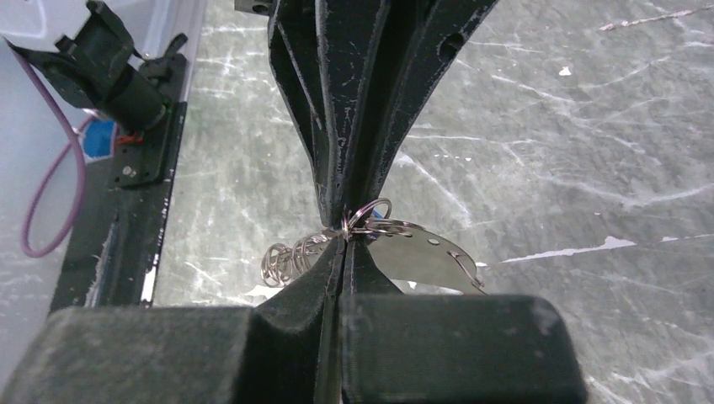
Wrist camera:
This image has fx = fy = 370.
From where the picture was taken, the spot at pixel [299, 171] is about 15.0 inches away.
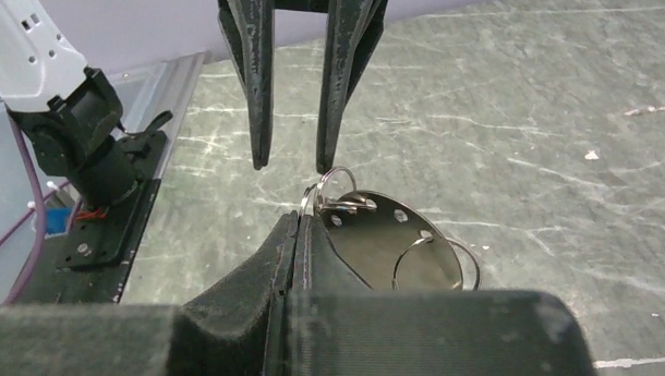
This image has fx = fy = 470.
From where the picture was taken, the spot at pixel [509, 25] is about 23.2 inches away.
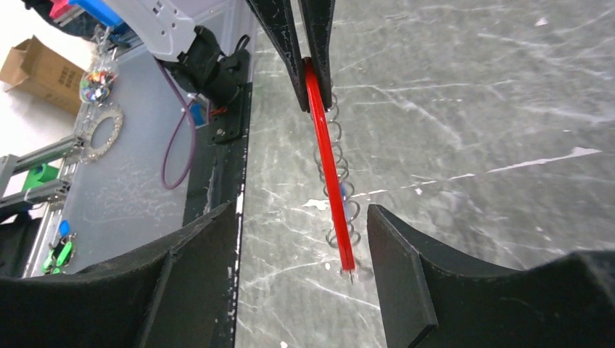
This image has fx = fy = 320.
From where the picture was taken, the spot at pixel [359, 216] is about 15.5 inches away.
